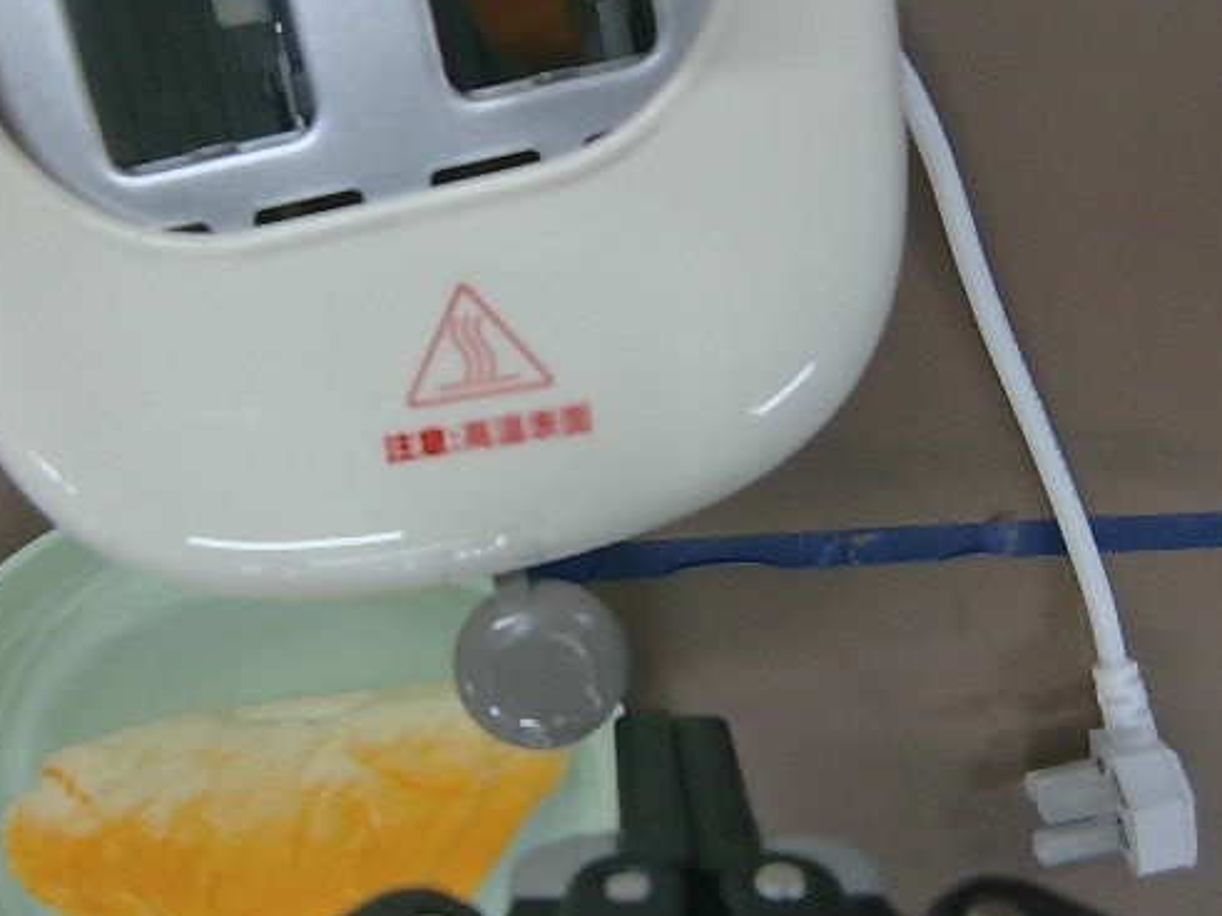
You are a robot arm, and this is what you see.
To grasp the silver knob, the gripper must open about 0.025m.
